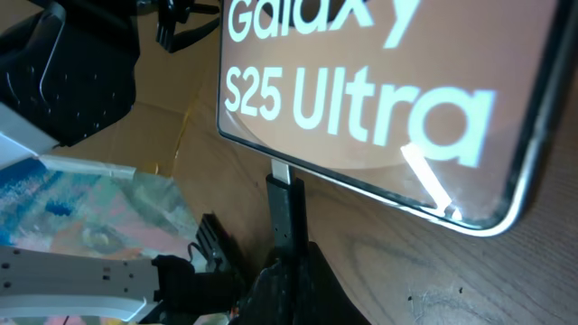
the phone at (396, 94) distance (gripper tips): 71 mm.
